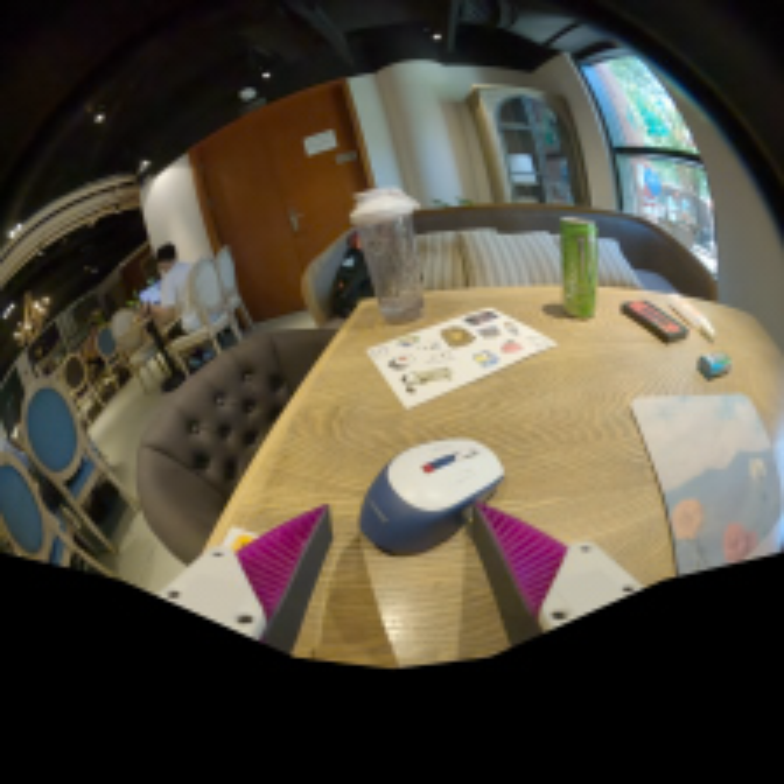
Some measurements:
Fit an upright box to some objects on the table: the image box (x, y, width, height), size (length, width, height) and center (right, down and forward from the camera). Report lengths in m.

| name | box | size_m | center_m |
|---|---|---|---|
| white and blue computer mouse | [360, 438, 144, 115] | [0.103, 0.061, 0.034] | [0.028, 0.073, 0.207] |

